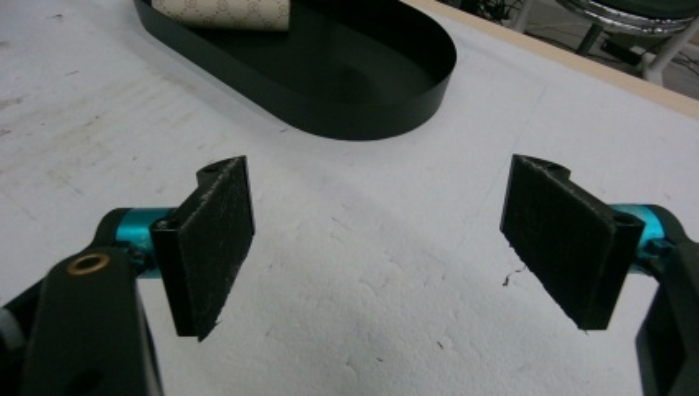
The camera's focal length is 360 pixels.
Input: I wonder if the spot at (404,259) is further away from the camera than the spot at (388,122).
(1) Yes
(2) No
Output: (2)
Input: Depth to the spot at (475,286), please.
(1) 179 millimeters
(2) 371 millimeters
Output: (1)
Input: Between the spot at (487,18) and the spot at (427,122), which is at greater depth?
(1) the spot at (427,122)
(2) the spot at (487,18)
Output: (2)
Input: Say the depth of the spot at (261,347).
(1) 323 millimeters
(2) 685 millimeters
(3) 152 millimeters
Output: (3)
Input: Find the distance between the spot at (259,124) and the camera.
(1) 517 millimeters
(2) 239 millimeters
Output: (2)
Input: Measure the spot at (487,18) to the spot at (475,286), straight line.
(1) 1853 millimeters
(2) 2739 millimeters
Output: (1)
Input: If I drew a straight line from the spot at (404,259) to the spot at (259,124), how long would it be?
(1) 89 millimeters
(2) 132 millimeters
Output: (2)
